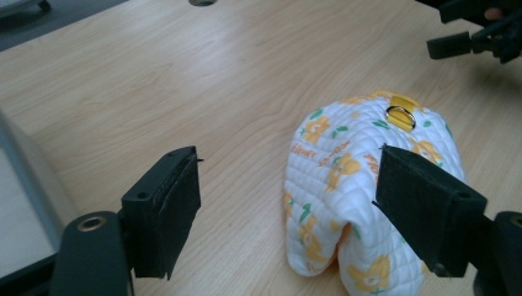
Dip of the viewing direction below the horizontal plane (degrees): 56
